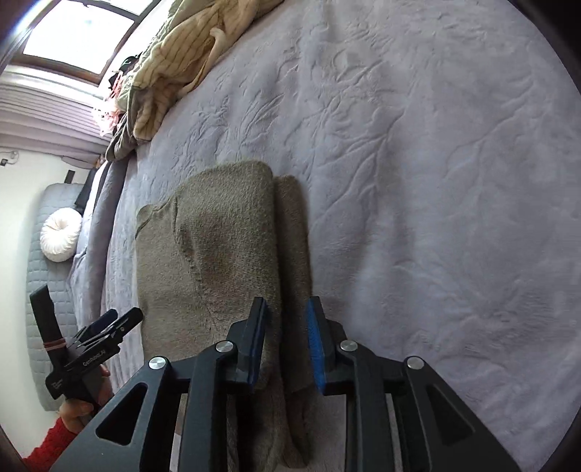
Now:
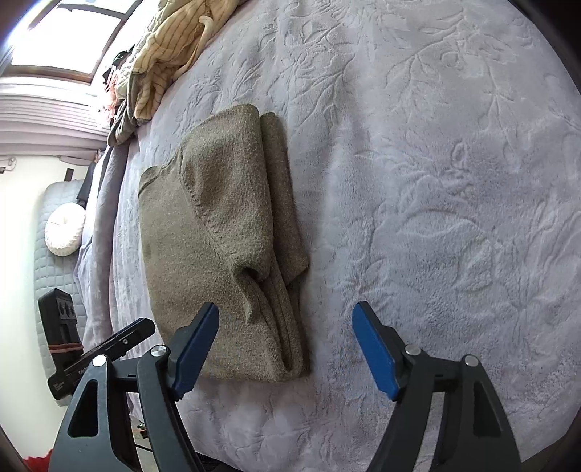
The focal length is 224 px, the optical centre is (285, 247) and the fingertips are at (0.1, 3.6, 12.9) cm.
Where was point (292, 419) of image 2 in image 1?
out of view
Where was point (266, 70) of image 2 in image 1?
[285, 111]
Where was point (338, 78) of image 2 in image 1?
[382, 144]
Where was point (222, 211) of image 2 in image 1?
[227, 299]
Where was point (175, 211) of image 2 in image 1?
[168, 272]
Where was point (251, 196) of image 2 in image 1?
[260, 297]
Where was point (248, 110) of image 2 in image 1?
[259, 172]
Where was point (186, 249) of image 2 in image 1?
[182, 322]
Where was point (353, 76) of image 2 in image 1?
[401, 145]
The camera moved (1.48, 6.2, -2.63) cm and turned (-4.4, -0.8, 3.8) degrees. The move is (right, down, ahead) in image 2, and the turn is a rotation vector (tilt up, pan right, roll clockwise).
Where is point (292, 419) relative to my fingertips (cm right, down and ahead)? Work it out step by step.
Same point in image 1: out of view, so can't triangulate
Estimated depth ≈ 14.5 cm
Right of the camera ≈ 0.6 cm
Down from the camera ≈ 14.3 cm
From the fingertips = (right, down, depth) - fingertips = (0.6, 14.3, 14.5) - (0.1, 3.6, 12.9) = (0.5, 10.7, 1.6) cm
If I closed now, would that point be between the fingertips? no
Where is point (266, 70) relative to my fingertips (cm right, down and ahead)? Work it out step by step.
Same point in image 1: (285, 111)
Lens distortion: too large to triangulate
Estimated depth ≈ 19.1 cm
Right of the camera ≈ -2.0 cm
Down from the camera ≈ -19.7 cm
From the fingertips = (right, down, depth) - fingertips = (-2.0, -19.7, 19.1) - (0.1, 3.6, 12.9) = (-2.1, -23.3, 6.2) cm
If I closed now, would that point be between the fingertips? no
